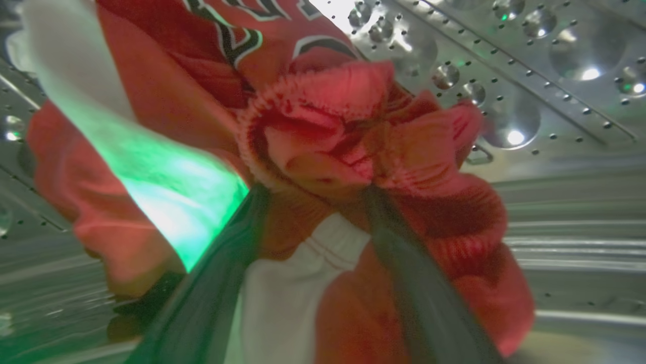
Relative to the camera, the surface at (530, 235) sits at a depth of 25.8 cm.
